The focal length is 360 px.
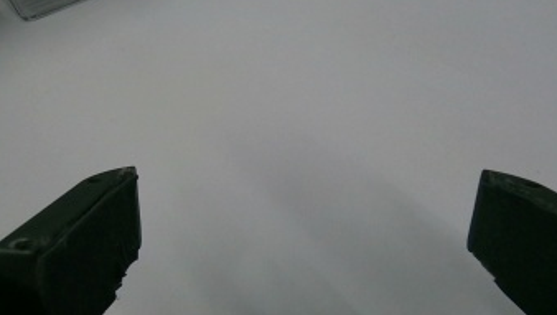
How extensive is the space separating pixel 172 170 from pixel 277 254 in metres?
0.072

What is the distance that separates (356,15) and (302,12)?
0.042 meters

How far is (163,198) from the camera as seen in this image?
0.568 ft

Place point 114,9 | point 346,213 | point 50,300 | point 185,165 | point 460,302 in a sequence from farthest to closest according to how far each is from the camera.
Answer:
point 114,9, point 185,165, point 346,213, point 460,302, point 50,300

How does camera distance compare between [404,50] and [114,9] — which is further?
[114,9]

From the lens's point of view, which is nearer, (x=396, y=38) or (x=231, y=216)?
(x=231, y=216)

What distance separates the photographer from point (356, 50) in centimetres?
24.6

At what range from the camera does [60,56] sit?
25.7 centimetres

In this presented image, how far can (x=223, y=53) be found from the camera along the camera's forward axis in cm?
25.0

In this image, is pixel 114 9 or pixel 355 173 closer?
pixel 355 173

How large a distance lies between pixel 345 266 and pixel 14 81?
0.250 metres

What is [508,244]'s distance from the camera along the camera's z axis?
81 mm

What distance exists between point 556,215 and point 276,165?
0.415ft

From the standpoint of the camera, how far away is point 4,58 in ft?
0.853

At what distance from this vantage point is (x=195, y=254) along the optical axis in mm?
154

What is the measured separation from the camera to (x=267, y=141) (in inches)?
7.66

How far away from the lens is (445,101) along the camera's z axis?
20.9 centimetres

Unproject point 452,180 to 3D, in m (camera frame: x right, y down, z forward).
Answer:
(0.083, 0.011, 0.173)

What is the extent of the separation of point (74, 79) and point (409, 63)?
22.3 centimetres

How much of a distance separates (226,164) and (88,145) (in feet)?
0.269

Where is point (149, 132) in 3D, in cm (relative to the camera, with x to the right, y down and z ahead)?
(-7.4, -1.4, 20.3)

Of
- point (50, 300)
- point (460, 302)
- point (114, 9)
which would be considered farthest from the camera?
point (114, 9)

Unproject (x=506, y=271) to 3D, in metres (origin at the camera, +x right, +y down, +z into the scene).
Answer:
(0.051, 0.026, 0.082)
